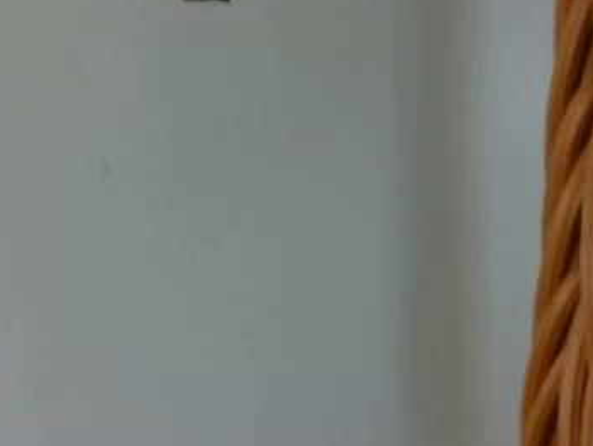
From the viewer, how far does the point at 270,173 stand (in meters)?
0.318

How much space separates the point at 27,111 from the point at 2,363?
0.072m

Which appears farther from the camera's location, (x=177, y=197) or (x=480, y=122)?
(x=480, y=122)

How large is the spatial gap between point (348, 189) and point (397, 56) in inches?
1.72

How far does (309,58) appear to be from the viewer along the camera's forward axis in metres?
0.320

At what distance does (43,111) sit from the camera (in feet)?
0.950

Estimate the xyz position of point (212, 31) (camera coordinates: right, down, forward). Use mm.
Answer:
(-25, -56, 308)

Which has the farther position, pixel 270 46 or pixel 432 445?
pixel 432 445

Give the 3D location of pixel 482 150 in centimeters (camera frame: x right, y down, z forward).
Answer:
(6.0, -2.4, 34.7)

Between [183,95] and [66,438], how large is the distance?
0.349ft

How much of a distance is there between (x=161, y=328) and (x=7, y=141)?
7.1 centimetres

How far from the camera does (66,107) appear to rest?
0.292 metres

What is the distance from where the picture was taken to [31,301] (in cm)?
29.3

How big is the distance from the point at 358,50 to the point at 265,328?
0.091 m

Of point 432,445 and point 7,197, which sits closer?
point 7,197

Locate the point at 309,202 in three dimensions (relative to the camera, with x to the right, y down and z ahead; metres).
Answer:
(0.004, -0.006, 0.325)

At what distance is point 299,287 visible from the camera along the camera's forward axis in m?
0.326

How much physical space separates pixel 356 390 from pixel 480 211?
7.2cm

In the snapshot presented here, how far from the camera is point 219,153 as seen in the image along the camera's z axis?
0.311 metres

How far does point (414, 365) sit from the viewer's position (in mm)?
345

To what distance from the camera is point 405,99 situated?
0.334 metres
